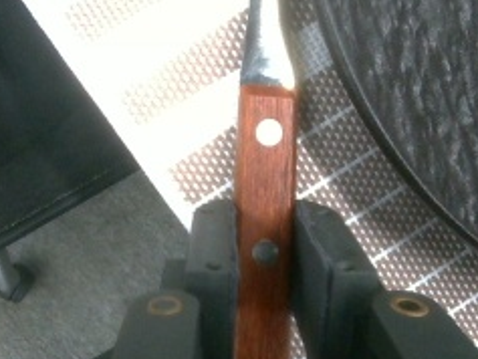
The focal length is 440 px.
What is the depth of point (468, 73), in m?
0.100
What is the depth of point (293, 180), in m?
0.091
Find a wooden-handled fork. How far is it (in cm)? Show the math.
Location: (265, 176)
Edges: (237, 205), (294, 207)
Span in pixels = √((294 − 237)² + (207 − 205)²) = 57 px
Actual span ≈ 1.2 cm
Distance = focal length × actual span ÷ span in pixels = 440 × 1.2 ÷ 57 = 9.3 cm
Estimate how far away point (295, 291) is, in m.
0.090
